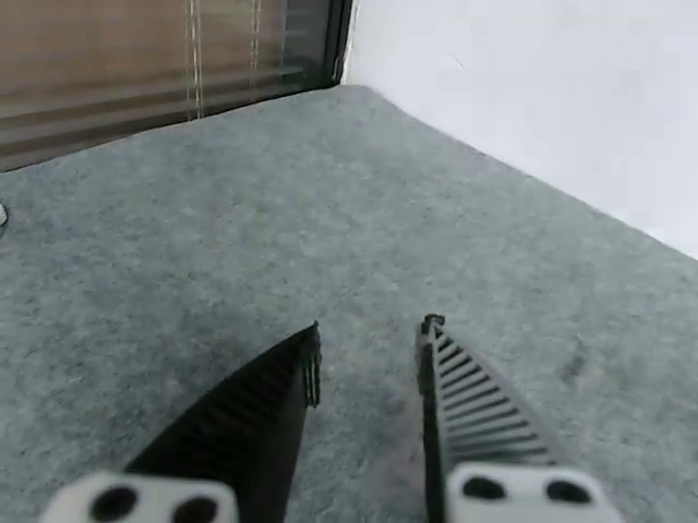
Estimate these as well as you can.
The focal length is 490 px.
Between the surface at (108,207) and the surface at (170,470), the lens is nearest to the surface at (170,470).
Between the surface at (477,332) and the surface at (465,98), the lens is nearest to the surface at (477,332).
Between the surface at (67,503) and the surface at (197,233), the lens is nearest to the surface at (67,503).
